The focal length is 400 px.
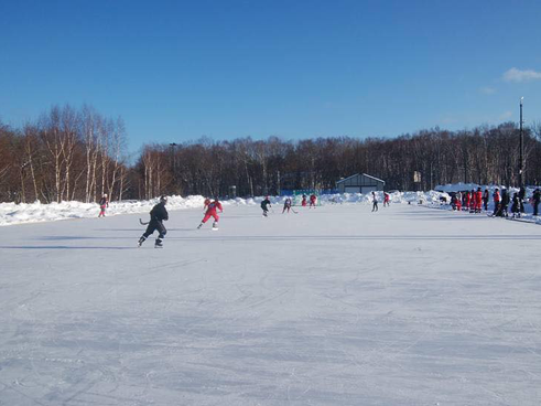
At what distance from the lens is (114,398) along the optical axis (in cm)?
239

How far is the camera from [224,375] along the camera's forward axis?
2657mm

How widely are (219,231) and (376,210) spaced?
17412 mm

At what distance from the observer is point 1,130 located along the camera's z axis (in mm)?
35414

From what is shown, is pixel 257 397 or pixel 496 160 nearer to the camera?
pixel 257 397

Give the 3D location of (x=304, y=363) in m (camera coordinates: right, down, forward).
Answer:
(0.24, 1.12, 2.81)

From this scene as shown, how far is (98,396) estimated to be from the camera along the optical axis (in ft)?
7.93

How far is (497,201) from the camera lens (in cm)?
1916

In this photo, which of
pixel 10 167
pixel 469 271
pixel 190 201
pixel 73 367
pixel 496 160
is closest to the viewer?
pixel 73 367

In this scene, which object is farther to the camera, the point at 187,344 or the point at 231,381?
the point at 187,344

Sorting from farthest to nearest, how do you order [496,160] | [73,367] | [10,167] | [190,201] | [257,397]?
[496,160] > [190,201] > [10,167] > [73,367] > [257,397]

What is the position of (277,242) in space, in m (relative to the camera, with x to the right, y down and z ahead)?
(0.17, 1.00, 10.28)

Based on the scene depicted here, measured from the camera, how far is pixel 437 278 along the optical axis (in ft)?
18.1

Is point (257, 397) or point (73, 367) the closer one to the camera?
point (257, 397)

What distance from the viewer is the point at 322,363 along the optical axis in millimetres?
2800

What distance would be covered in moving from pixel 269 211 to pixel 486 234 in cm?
2001

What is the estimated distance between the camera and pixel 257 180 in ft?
241

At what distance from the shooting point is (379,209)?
103ft

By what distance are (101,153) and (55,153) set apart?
4.66 metres

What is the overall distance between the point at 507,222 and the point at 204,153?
6630cm

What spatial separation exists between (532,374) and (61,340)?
3541 mm

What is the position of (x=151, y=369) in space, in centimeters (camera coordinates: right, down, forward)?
(-81, 113, 279)

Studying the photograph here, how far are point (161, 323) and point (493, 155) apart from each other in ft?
239
